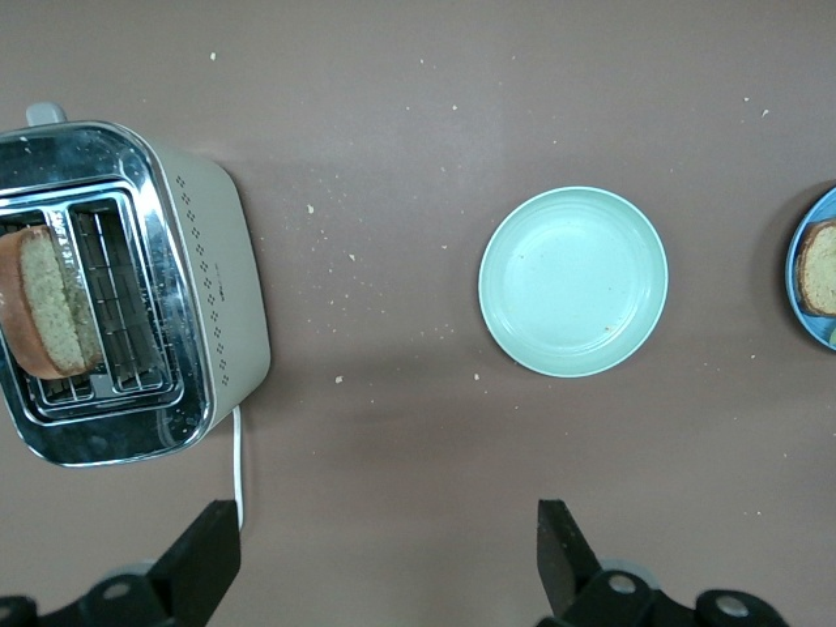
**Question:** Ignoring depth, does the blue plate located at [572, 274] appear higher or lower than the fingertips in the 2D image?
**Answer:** higher

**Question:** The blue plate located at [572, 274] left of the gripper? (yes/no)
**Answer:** no

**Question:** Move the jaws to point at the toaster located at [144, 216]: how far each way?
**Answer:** left by 184 mm, then up by 117 mm

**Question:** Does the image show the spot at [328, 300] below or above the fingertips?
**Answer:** above

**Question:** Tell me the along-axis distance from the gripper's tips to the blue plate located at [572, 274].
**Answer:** 386 mm

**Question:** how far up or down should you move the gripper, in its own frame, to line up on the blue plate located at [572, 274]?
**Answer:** up by 76 mm

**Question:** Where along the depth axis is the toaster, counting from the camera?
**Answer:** 352 mm

